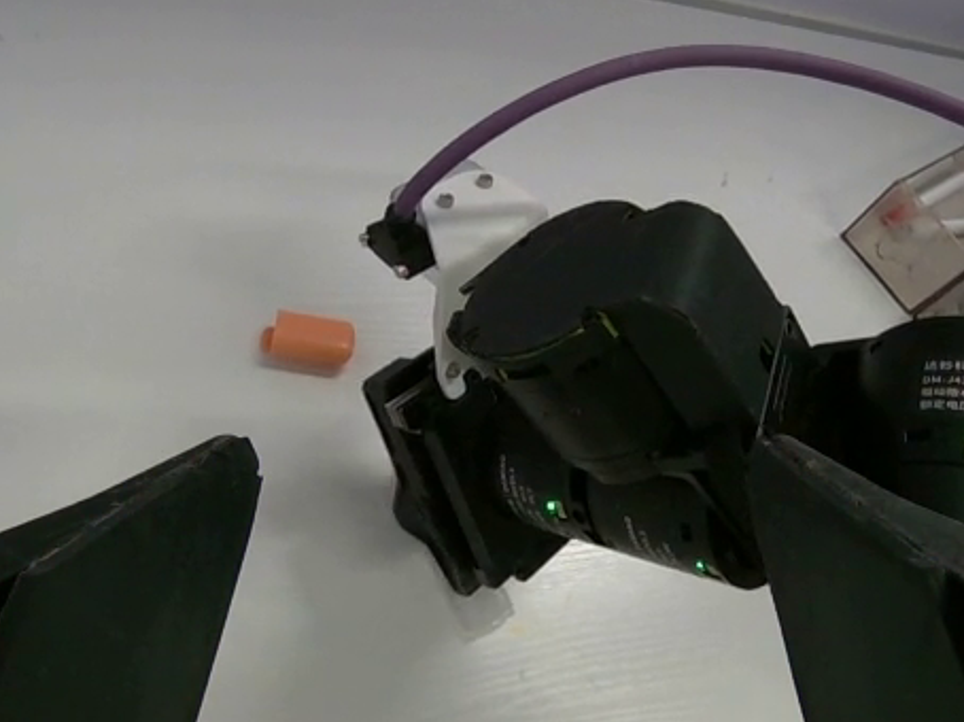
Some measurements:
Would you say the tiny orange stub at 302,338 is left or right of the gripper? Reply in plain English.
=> To bring the tool in line with the tiny orange stub at 302,338, nudge it left.
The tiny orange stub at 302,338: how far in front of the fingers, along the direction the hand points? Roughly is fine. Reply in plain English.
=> Only counting the approach direction, the tiny orange stub at 302,338 is forward of the fingertip plane by 0.18 m.
